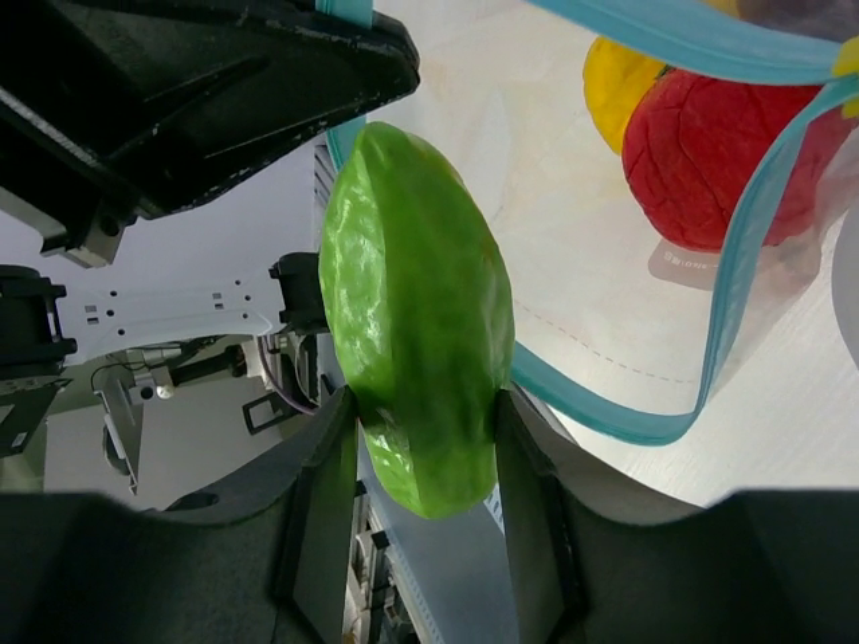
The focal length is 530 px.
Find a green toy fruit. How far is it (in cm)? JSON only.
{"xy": [419, 324], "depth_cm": 12.1}
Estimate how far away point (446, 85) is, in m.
0.450
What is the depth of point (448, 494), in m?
0.146
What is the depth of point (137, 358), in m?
1.021
